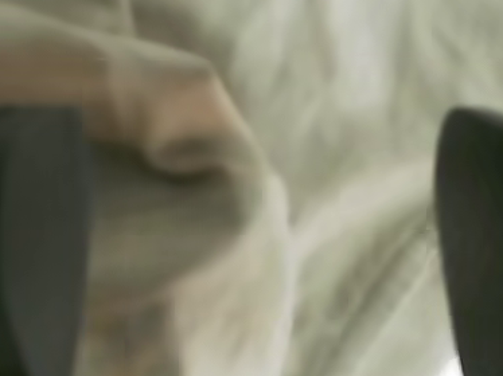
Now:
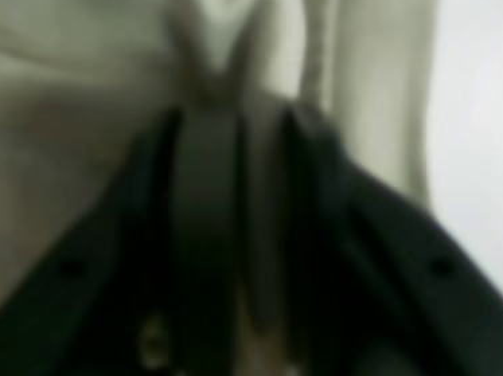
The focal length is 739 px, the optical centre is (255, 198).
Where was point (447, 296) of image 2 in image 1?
on the gripper
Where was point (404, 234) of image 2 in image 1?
on the gripper
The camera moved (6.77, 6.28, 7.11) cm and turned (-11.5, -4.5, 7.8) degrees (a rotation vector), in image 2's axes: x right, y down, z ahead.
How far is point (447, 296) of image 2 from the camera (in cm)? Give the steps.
Match in image 1: it moves with the camera, so can't triangulate
Depth: about 7.8 cm
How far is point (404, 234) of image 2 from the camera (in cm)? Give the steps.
Match in image 1: it moves with the camera, so can't triangulate
Depth: about 8.8 cm
